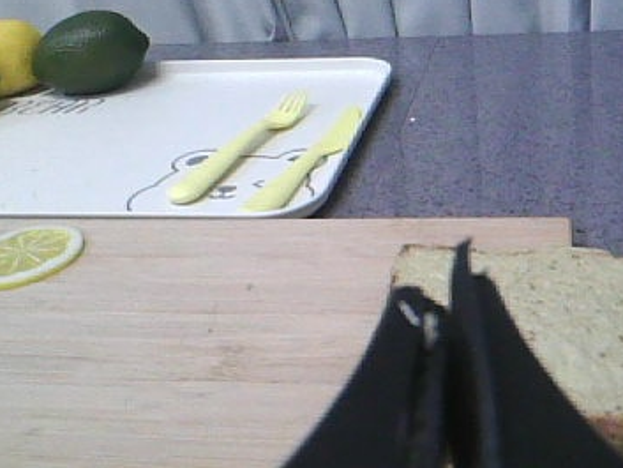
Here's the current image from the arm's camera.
Q: Say whether I should move up or down, in my camera's view, to point at the wooden cutting board seen at (94, 408).
A: Shift down, then it points at the wooden cutting board seen at (94, 408).
Q: If the hand keeps moving straight where it points, how far until the fingertips are level with the wooden cutting board seen at (94, 408)?
A: The wooden cutting board seen at (94, 408) is 18.0 cm ahead.
Q: How far do I need to slide sideways to line up with the wooden cutting board seen at (94, 408)?
A: 13.5 cm left or so.
